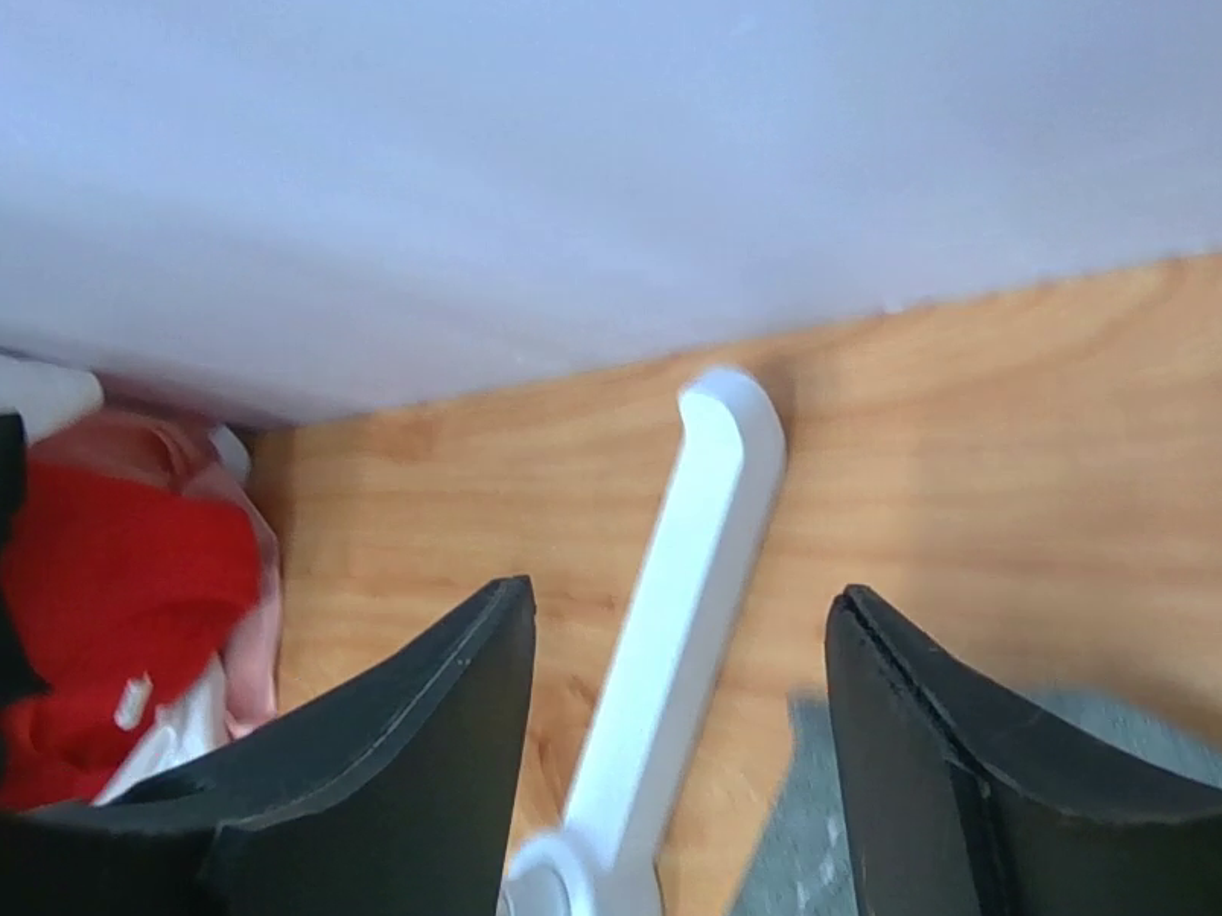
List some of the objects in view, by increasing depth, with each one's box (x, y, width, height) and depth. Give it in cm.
white plastic bar: [565, 368, 220, 502], 30.3 cm
red cloth: [29, 406, 254, 332], 61.0 cm

